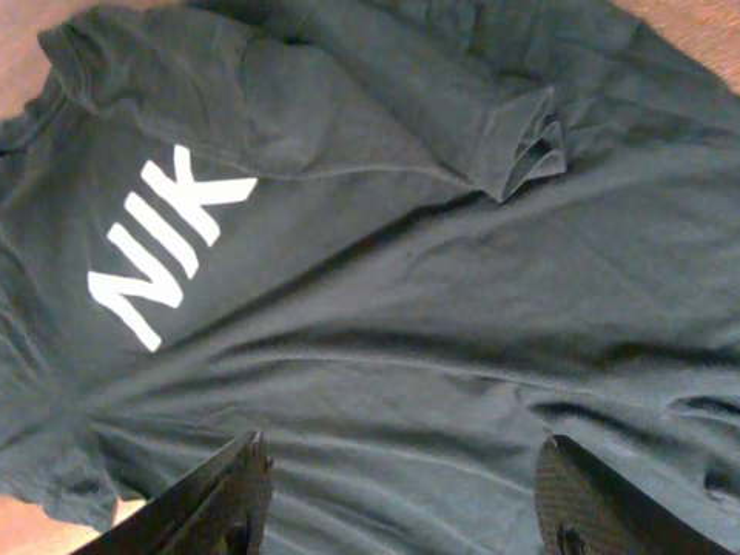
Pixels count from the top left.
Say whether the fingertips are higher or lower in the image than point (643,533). higher
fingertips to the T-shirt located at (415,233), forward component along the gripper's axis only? 236 mm
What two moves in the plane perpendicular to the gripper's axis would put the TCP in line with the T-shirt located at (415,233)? right by 7 mm, down by 39 mm
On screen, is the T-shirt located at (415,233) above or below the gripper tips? above
